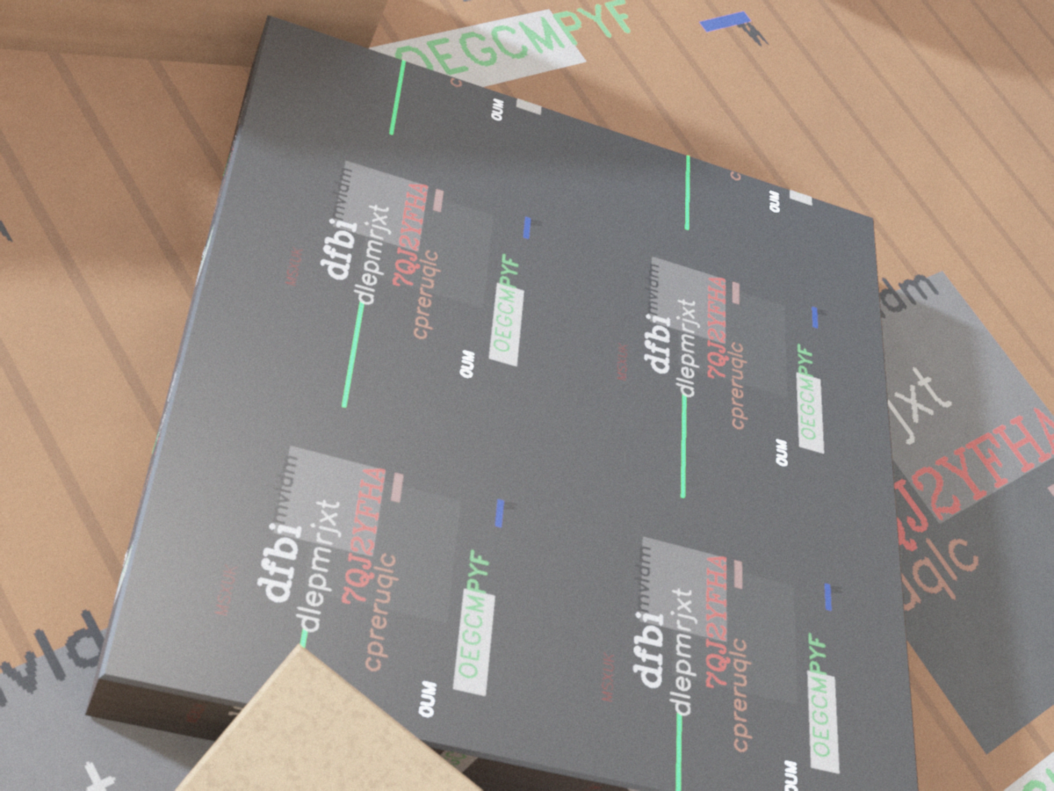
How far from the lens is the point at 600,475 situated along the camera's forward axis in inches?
12.72

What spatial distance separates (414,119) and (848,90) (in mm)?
170

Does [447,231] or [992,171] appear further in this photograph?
[992,171]

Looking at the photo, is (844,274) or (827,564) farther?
(844,274)

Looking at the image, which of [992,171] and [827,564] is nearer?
[827,564]

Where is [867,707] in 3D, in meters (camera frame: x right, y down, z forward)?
(0.074, 0.068, 0.317)

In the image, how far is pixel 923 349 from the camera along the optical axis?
41.5cm

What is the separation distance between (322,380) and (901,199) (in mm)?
216

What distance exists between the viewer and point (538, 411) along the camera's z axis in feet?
1.07

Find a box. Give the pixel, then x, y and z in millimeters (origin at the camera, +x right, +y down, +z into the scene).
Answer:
(523,449), at (-1, 12, 319)

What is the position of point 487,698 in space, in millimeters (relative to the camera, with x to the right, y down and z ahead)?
(-8, 59, 285)

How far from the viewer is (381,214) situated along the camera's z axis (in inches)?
13.31

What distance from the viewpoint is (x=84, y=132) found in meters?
0.35

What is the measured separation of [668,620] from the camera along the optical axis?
310 millimetres

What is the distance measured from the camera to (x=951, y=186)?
45.7 cm

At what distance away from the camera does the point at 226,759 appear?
0.22 meters

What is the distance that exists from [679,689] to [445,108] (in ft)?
0.51

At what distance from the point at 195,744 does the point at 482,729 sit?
5.6 cm
